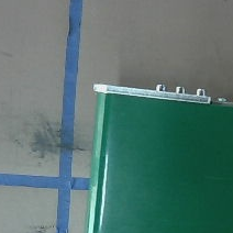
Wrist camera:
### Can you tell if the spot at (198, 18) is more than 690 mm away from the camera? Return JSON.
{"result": false}

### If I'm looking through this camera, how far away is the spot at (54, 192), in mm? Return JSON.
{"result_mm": 436}

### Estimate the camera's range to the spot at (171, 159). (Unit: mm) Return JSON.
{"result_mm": 358}

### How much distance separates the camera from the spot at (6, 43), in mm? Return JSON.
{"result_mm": 439}

